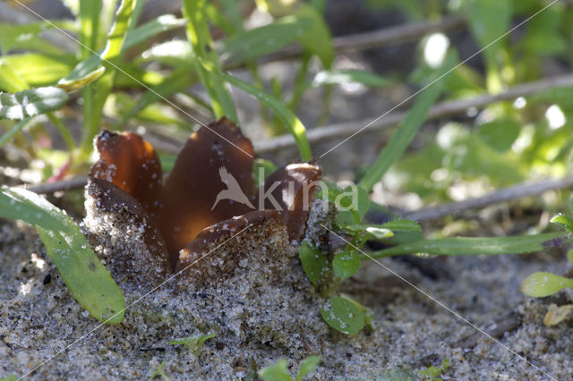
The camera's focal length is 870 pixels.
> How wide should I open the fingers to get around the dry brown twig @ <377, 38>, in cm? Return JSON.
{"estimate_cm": 0.4}
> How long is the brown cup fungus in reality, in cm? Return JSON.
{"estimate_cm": 3.9}
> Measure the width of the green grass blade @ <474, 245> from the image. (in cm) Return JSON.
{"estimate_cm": 0.3}
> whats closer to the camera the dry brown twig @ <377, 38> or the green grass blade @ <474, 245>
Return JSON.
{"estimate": "green grass blade"}
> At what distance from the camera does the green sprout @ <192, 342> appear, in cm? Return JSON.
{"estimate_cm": 13.6}
